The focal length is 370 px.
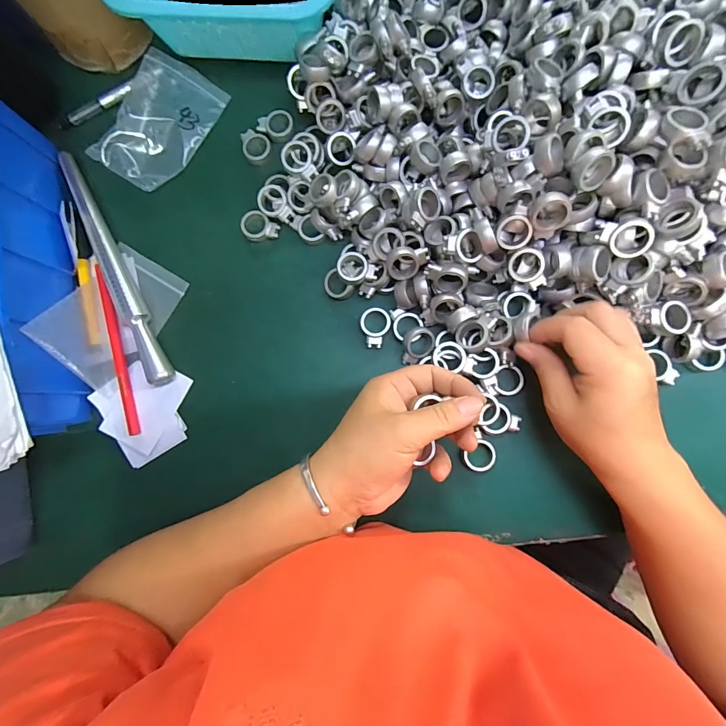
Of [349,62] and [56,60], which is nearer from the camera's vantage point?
[349,62]

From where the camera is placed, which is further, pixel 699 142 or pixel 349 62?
pixel 349 62

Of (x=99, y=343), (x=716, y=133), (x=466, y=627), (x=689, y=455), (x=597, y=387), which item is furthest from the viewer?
(x=99, y=343)

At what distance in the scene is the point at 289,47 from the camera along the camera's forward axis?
12.69 inches

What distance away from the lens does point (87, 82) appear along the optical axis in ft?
1.230

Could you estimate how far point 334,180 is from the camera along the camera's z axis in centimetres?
30.2

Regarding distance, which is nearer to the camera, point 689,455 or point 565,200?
point 565,200

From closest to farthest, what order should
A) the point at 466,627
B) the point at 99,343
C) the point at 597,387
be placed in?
1. the point at 466,627
2. the point at 597,387
3. the point at 99,343

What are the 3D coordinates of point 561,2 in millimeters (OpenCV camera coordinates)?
(154, -280, 288)

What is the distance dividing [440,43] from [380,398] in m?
0.320

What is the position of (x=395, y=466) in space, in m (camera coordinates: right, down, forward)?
(0.019, 0.061, 0.217)

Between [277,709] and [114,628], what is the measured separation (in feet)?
0.382

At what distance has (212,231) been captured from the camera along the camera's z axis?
13.61 inches

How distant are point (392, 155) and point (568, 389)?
8.86 inches

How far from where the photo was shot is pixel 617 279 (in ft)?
0.921

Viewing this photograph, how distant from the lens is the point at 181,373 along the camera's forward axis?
0.332m

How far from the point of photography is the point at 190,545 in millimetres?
234

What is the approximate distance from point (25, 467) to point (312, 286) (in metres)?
0.303

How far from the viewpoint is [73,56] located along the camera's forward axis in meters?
0.342

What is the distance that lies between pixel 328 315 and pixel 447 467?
16.5 cm

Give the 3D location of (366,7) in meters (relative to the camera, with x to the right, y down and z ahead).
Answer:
(0.003, -0.307, 0.319)

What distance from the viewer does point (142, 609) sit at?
0.721 feet

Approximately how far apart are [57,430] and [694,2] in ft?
1.977
